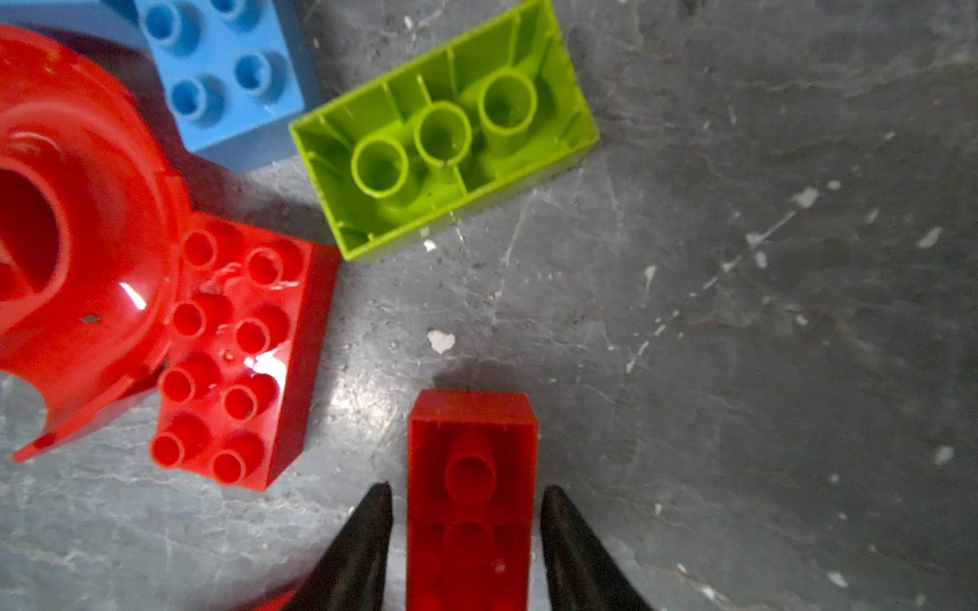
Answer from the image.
Q: Is the blue brick at (232, 58) situated farther than 7 cm from the tips of the gripper's fingers, straight-line?
A. Yes B. No
A: A. Yes
Q: Relative to the blue brick at (232, 58), tell me if the green brick at (466, 126) is right or left in the image.
A. right B. left
A: A. right
Q: In the photo, which way is away from the green brick at (466, 126) for the gripper, vertically speaking?
A. down B. up
A: A. down
